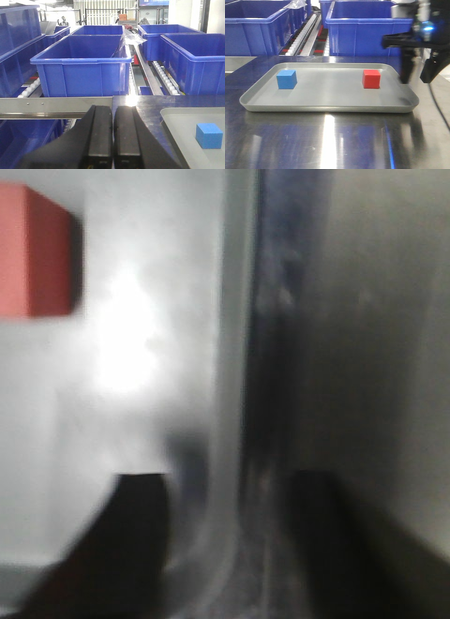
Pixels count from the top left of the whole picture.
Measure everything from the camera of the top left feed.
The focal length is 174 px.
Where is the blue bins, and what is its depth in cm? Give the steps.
Position in the image: (84, 67)
Opposite edges: (37, 66), (129, 65)
Span in pixels = sqrt((129 - 37)^2 + (66 - 65)^2) = 92 px
Actual span: about 31.9 cm
Distance from the camera = focal length * actual span / span in pixels = 174 * 31.9 / 92 = 60.3 cm
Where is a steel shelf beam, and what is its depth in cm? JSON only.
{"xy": [53, 103], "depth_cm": 65.6}
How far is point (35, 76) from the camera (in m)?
0.92
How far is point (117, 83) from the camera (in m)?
0.62
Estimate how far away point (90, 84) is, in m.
0.63
